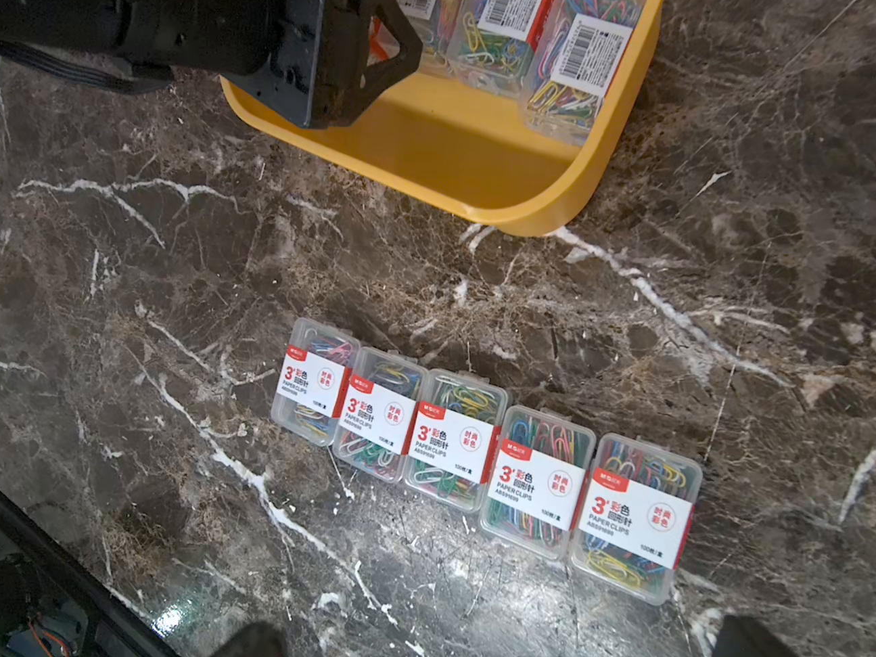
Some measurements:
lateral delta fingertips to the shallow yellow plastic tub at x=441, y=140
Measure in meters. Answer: left 0.040 m
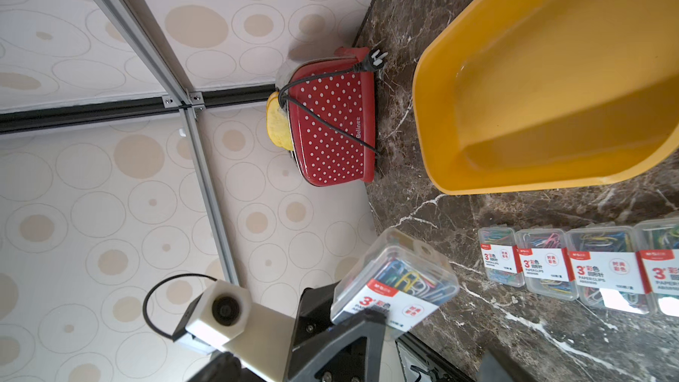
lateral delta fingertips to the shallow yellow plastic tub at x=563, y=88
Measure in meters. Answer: right 0.186 m
